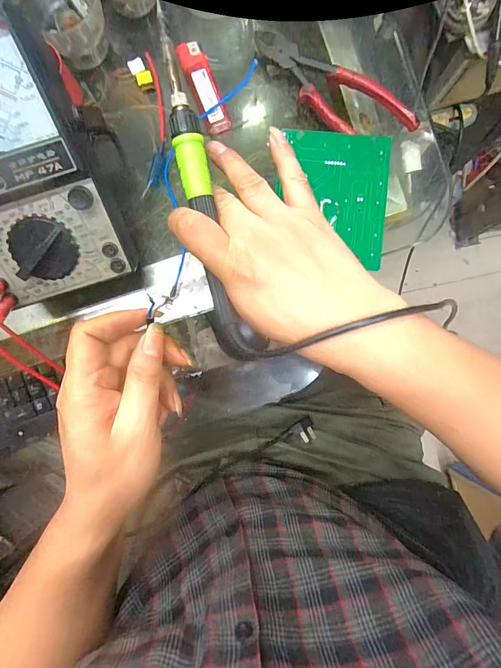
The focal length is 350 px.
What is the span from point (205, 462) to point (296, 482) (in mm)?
140

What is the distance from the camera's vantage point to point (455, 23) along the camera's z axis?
1.160 feet

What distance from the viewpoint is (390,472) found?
467 mm

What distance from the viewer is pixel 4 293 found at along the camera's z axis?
0.267m

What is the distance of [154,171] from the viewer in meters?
0.309

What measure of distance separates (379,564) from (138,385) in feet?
0.816

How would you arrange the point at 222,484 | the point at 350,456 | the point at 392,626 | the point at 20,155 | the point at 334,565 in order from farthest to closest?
the point at 350,456, the point at 222,484, the point at 334,565, the point at 392,626, the point at 20,155

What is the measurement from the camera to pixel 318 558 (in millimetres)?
309

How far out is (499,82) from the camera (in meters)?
0.440

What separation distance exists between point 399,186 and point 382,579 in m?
0.479

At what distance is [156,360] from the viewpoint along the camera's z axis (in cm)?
24.4

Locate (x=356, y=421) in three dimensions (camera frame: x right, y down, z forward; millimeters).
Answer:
(151, 124, 503)

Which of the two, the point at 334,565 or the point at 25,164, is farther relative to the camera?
the point at 334,565

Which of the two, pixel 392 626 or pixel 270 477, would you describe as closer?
pixel 392 626

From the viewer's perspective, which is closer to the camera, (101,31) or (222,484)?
(101,31)

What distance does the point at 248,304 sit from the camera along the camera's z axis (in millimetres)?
236

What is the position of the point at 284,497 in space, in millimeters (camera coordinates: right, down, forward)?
(36, 175, 378)

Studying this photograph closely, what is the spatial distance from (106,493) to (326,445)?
35.1cm

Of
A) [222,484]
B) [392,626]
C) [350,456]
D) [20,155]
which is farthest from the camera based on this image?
[350,456]

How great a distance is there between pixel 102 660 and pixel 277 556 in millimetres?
146

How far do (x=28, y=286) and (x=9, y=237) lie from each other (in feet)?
0.121

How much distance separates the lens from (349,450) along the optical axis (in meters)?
0.495

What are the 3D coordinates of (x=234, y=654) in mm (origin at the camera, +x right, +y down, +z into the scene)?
(-11, 209, 230)
